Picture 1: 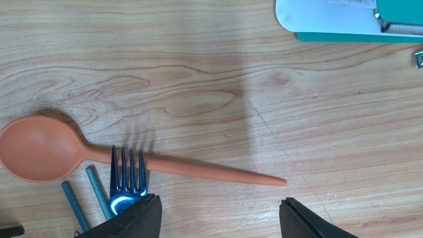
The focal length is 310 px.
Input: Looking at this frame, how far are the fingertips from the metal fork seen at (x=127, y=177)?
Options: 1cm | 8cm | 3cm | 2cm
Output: 8cm
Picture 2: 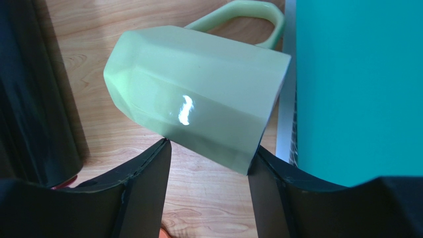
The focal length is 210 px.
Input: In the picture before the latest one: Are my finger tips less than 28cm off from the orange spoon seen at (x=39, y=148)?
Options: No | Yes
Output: Yes
